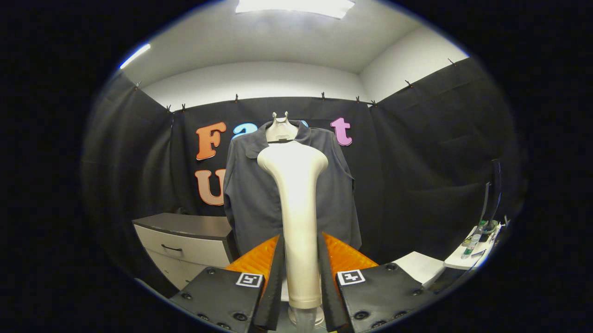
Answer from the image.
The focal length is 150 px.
What's the range from the camera to the drawer cabinet at (185, 245)? Report lengths in centimetres. Answer in a sentence.
From the look of it, the drawer cabinet at (185, 245) is 36.5 cm from the camera.
Is it more than 20 cm from the camera to pixel (325, 221)? Answer yes or no.
Yes.
How much extra distance from the camera does pixel (270, 94) have compared with pixel (328, 194)? Report lengths in centimetres. Answer in a sentence.
Along the depth axis, pixel (270, 94) lies beyond pixel (328, 194) by 83.8 cm.
Length of the straight line joining the drawer cabinet at (185, 245) and the dark shirt at (252, 194)? Report lengths in centimetres. Answer in a sentence.
The distance from the drawer cabinet at (185, 245) to the dark shirt at (252, 194) is 35.9 cm.
